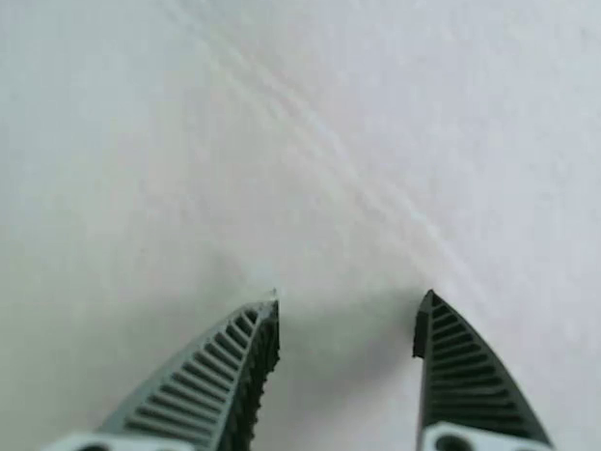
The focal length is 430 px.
Q: Is point [367, 132] less than 3 inches out from the lens? (Y/N)
A: N
Q: Point [548, 218] is less than 4 inches from camera, true? (Y/N)
A: N
Q: What distance separates point [182, 210] from the camera?
A: 5.5 inches
